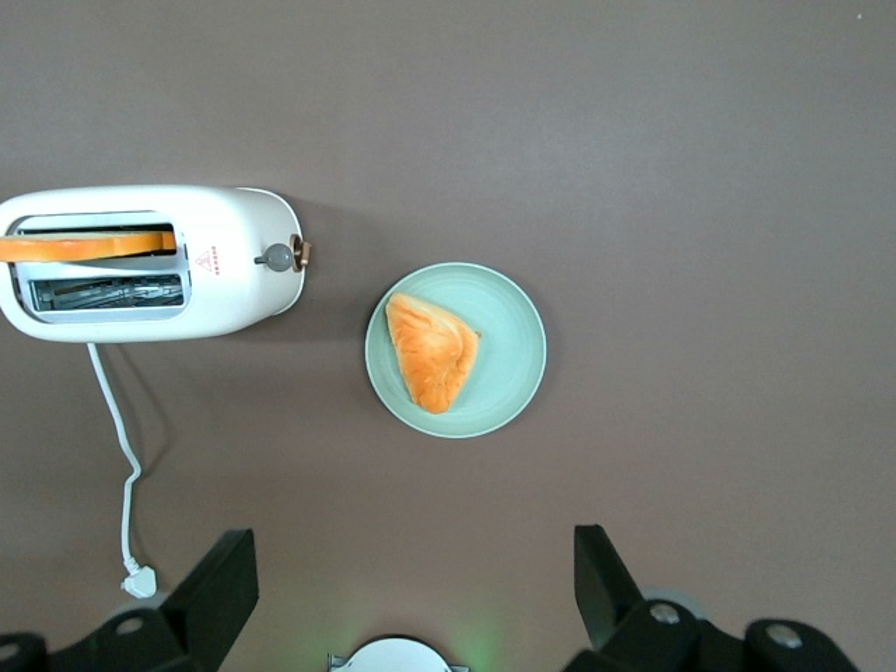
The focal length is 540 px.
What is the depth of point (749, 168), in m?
0.58
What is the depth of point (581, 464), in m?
0.65
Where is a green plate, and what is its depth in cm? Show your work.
Location: (486, 300)
Endpoints: (366, 350), (545, 350)
Size in pixels = 545 − 366 = 179 px
Real size ≈ 19.9 cm
Distance = focal length × real size / size in pixels = 540 × 19.9 / 179 = 60.0 cm
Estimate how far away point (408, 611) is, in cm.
69.1
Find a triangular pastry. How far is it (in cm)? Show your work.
Location: (437, 346)
Endpoints: (392, 338), (468, 376)
Size in pixels = √((468 − 392)² + (376 − 338)²) = 85 px
Real size ≈ 9.4 cm
Distance = focal length × real size / size in pixels = 540 × 9.4 / 85 = 59.7 cm
